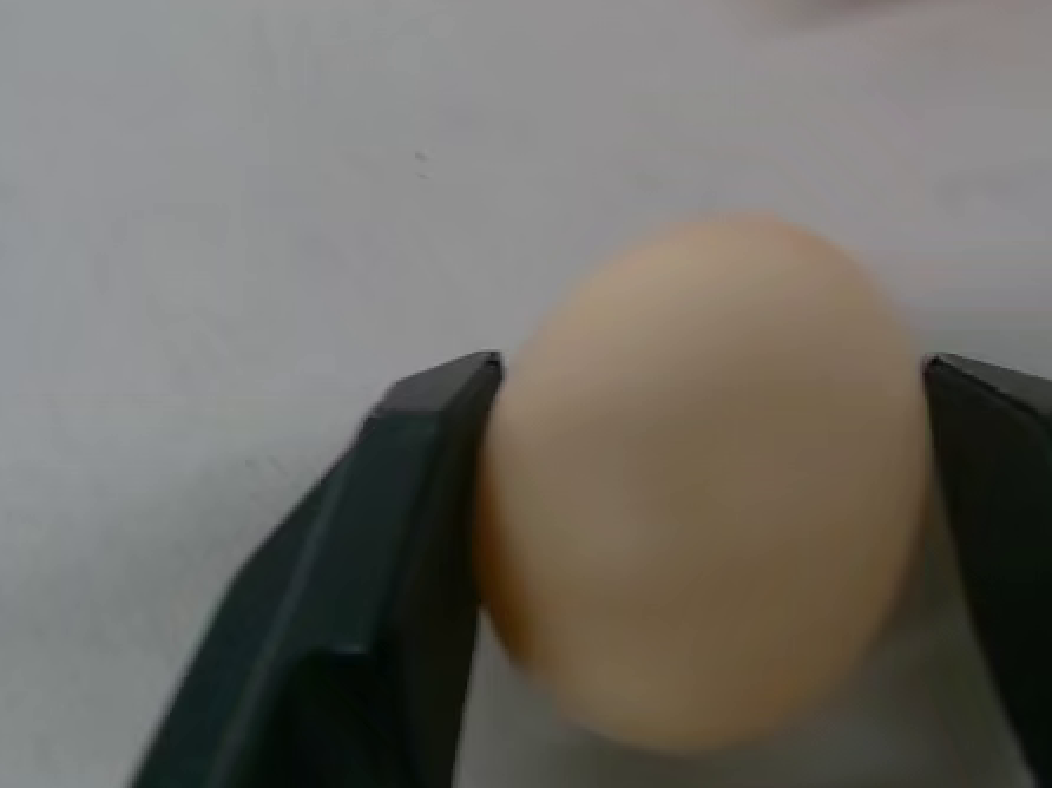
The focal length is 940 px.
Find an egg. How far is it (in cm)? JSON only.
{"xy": [704, 482], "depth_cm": 7.9}
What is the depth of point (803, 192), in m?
0.119
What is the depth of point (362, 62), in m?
0.134
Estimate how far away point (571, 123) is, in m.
0.127
